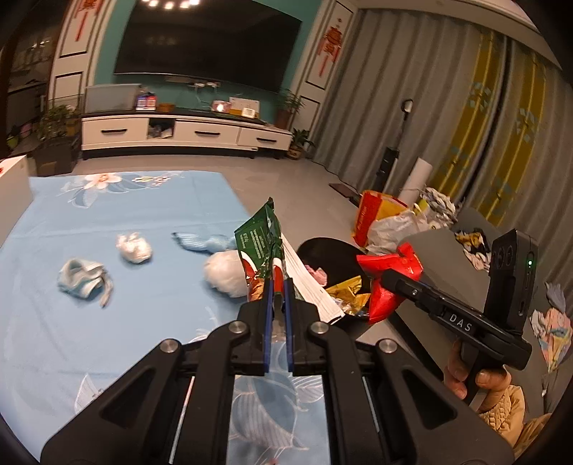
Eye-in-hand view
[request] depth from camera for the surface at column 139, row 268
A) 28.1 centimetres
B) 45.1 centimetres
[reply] A) 28.1 centimetres
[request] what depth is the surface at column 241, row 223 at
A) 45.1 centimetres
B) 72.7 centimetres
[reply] A) 45.1 centimetres
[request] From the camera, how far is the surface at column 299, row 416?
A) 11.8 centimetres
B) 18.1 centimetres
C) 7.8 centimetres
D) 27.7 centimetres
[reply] B) 18.1 centimetres
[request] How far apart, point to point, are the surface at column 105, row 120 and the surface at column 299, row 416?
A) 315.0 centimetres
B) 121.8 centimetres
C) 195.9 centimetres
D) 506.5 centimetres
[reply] C) 195.9 centimetres
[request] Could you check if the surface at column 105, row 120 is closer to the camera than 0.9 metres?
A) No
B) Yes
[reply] A) No
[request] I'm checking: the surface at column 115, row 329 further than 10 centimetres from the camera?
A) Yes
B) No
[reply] A) Yes
